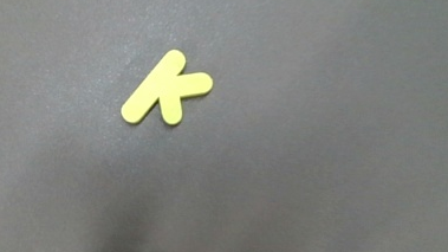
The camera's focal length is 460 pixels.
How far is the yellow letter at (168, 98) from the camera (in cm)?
18.4
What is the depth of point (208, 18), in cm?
18.5
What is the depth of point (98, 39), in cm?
18.4
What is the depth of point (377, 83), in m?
0.189
